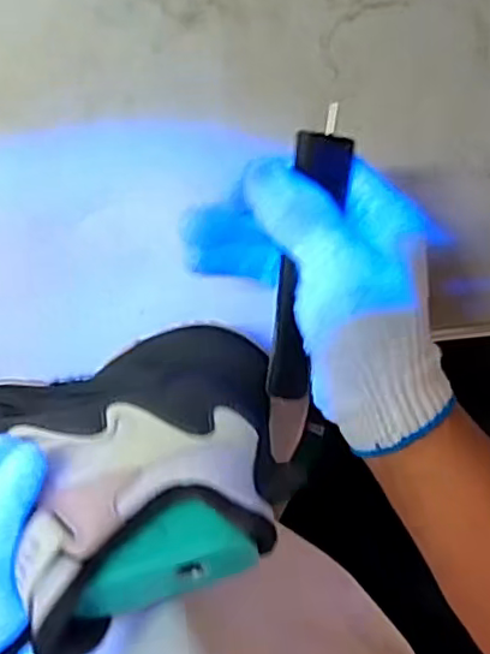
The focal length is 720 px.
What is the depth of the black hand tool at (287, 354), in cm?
36.5
